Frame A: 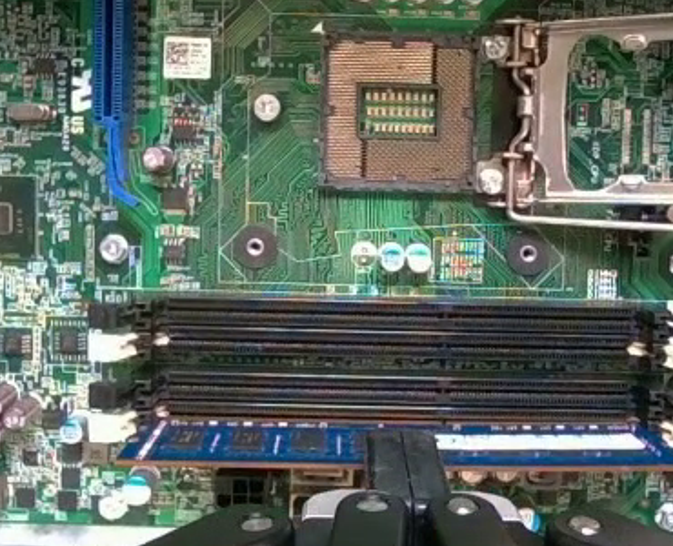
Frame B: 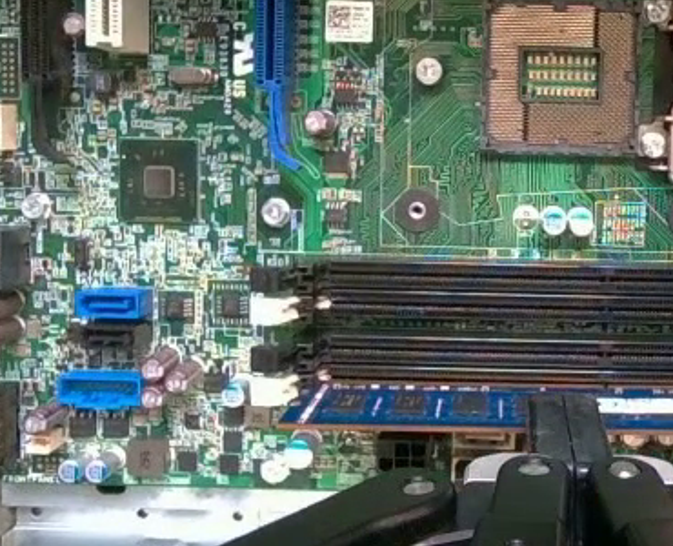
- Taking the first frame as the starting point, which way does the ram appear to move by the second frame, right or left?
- right
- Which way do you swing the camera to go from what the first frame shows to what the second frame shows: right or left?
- left
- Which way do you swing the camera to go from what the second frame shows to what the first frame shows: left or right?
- right
